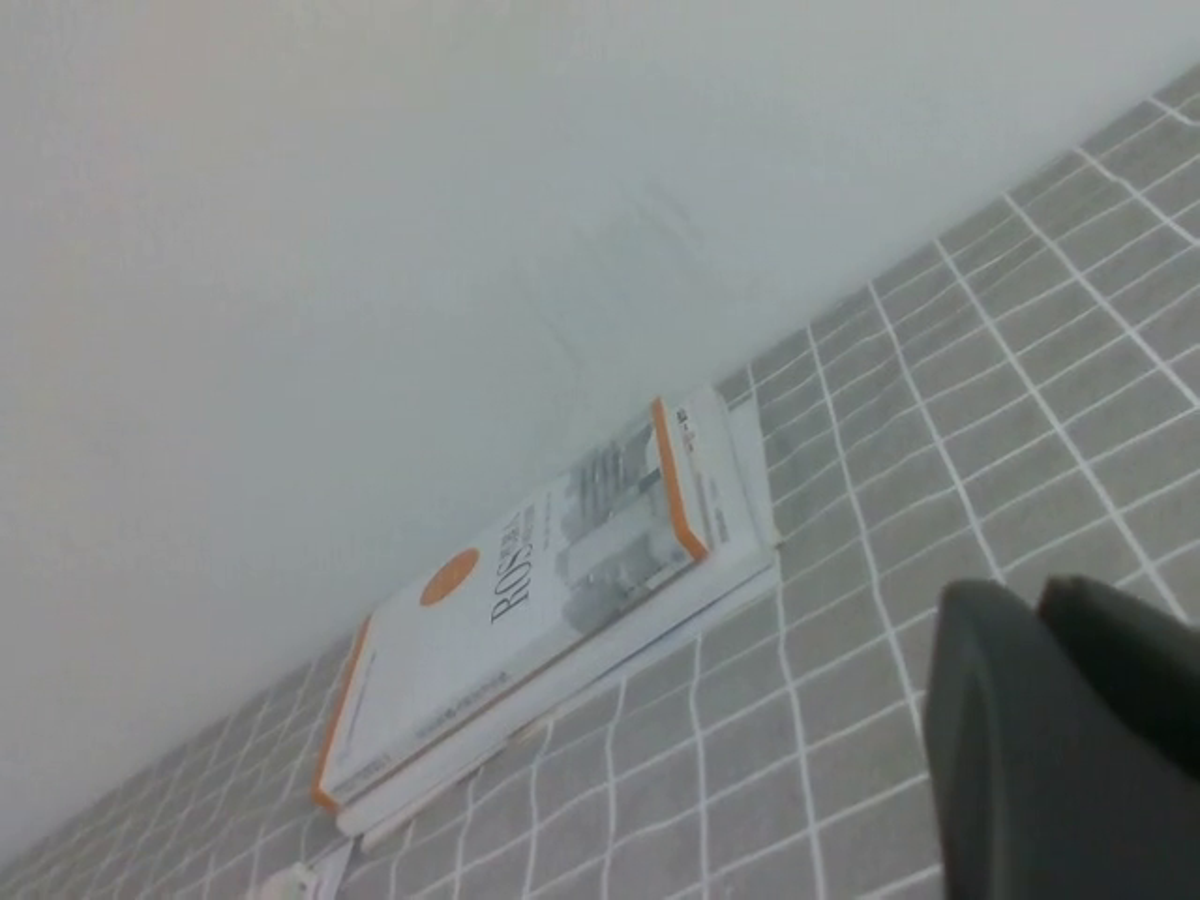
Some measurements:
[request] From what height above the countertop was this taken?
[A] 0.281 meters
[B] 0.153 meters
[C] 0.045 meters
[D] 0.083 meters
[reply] [A] 0.281 meters
